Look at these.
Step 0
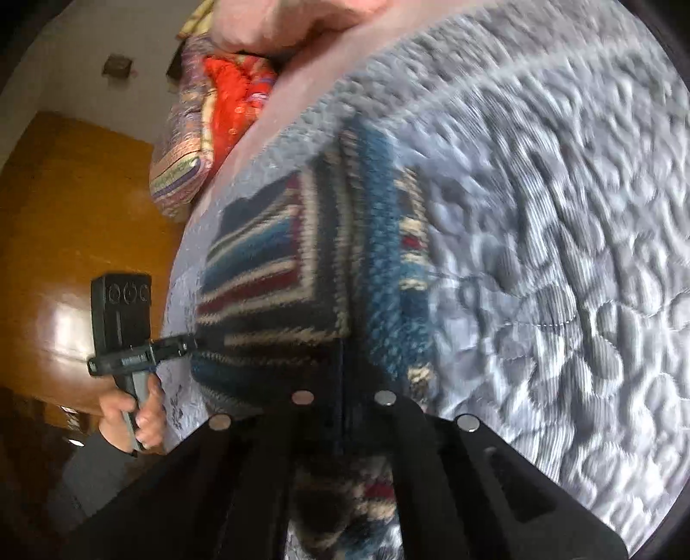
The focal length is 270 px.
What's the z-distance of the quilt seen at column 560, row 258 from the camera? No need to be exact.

10cm

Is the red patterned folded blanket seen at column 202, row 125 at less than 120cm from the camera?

yes

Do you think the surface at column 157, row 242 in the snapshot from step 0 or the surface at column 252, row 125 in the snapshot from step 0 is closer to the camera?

the surface at column 252, row 125 in the snapshot from step 0

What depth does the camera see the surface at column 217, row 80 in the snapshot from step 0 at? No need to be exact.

57cm

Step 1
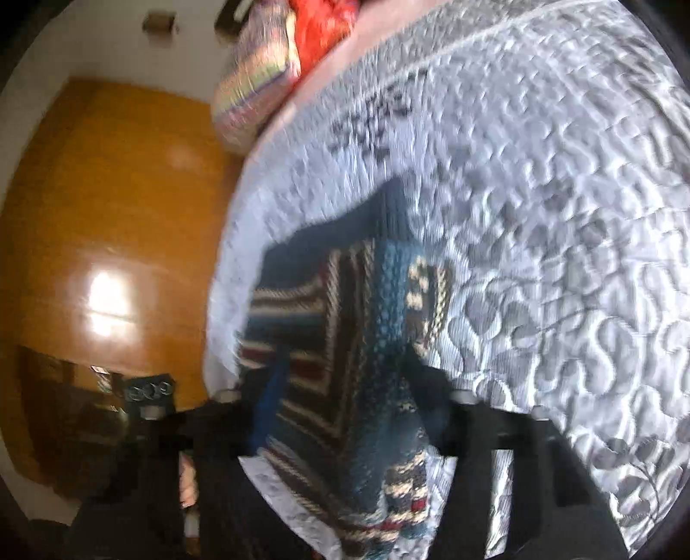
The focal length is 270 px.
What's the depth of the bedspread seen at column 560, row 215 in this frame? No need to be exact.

12cm

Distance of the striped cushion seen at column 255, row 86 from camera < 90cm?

yes

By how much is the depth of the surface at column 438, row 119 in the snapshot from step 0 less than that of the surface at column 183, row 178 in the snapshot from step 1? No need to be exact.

142cm

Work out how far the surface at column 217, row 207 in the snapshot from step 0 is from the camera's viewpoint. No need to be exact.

58cm

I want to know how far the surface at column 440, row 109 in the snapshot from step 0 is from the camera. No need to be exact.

18cm

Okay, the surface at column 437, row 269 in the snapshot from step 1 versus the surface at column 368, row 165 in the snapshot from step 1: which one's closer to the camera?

the surface at column 437, row 269 in the snapshot from step 1

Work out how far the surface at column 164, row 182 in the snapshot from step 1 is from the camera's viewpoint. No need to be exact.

151cm

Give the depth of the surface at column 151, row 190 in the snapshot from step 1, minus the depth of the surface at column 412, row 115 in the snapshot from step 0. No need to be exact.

125cm

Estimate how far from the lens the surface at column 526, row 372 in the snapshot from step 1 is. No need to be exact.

13cm

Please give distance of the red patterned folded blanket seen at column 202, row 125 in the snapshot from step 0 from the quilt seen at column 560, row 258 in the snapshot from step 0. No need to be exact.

82cm

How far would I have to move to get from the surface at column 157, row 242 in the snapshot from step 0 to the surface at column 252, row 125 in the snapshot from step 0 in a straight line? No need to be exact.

167cm

